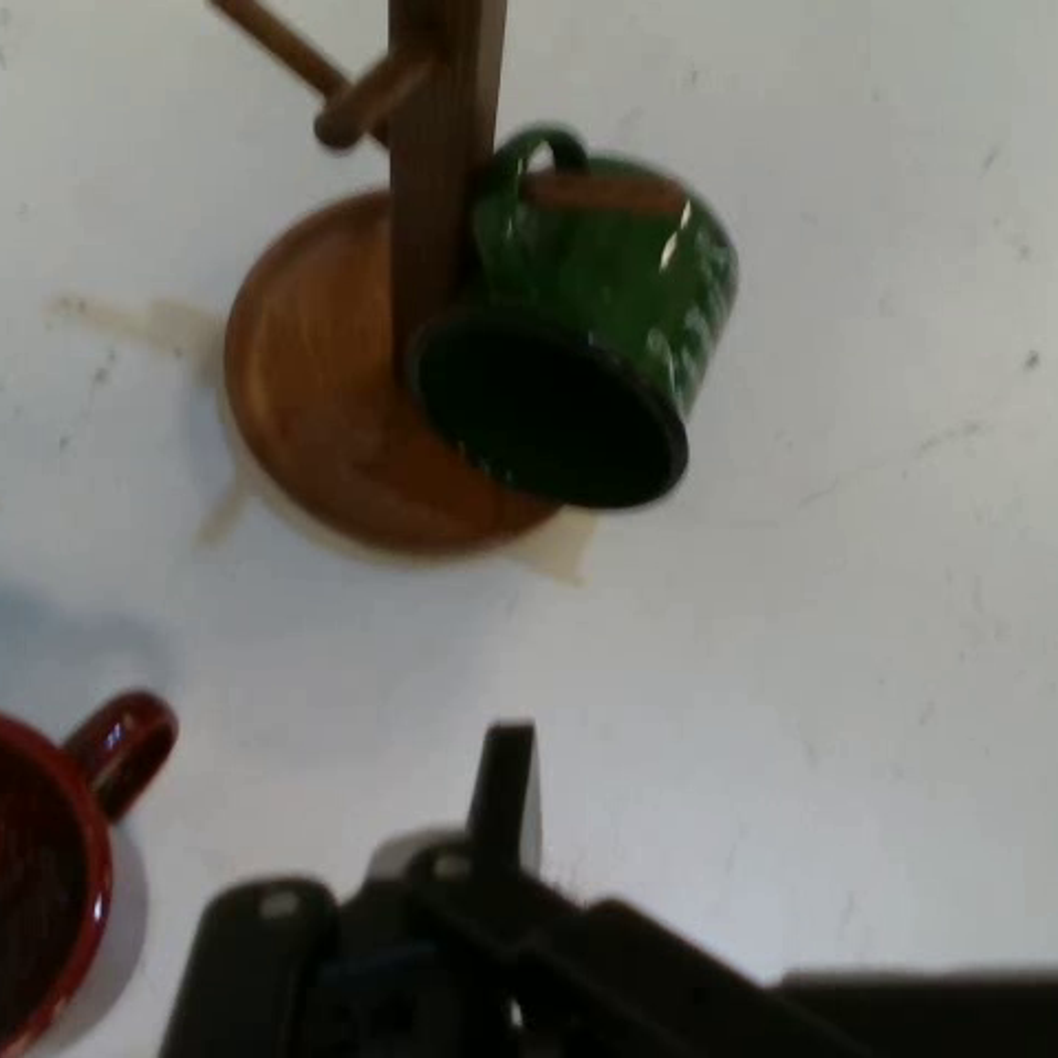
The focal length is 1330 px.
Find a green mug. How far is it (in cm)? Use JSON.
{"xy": [567, 373], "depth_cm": 42.4}
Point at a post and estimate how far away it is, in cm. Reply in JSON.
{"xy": [444, 126], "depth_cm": 33.5}
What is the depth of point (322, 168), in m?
0.539
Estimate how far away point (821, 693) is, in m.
0.483
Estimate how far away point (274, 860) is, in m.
0.440
